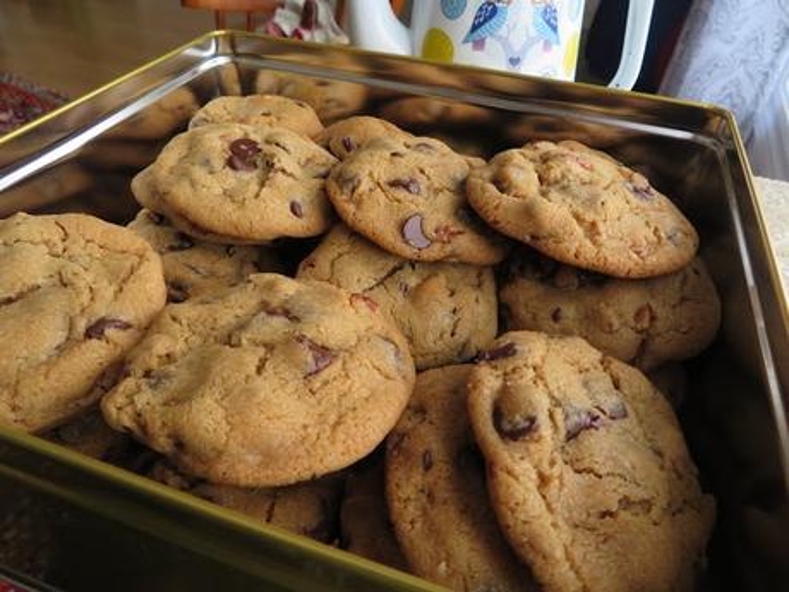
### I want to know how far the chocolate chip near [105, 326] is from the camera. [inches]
9.2 in.

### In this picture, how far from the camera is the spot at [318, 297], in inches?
9.5 in.

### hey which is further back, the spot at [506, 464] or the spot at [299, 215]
The spot at [299, 215].

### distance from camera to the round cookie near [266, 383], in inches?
8.5 in.

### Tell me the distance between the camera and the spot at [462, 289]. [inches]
10.5 in.

